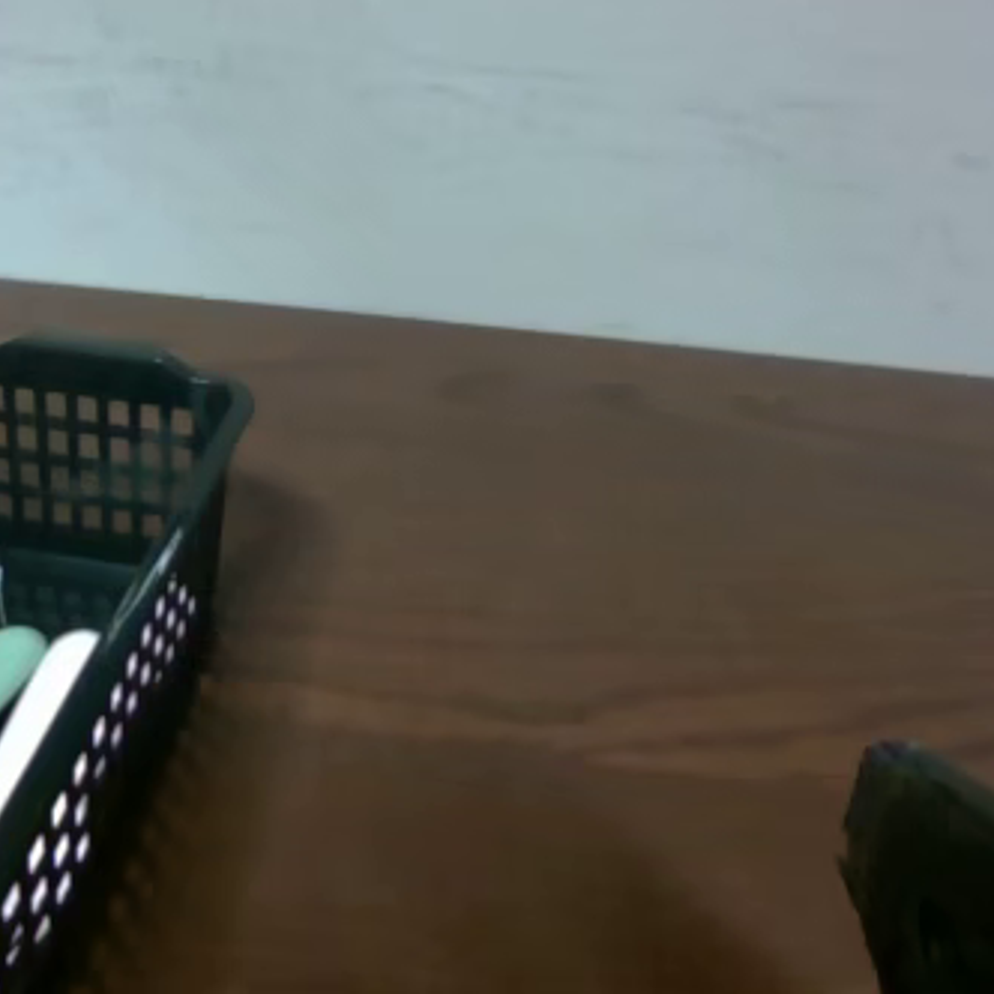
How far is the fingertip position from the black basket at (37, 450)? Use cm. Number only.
30.2

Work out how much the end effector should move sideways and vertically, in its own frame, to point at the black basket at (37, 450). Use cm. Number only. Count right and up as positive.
-13.2, -8.0

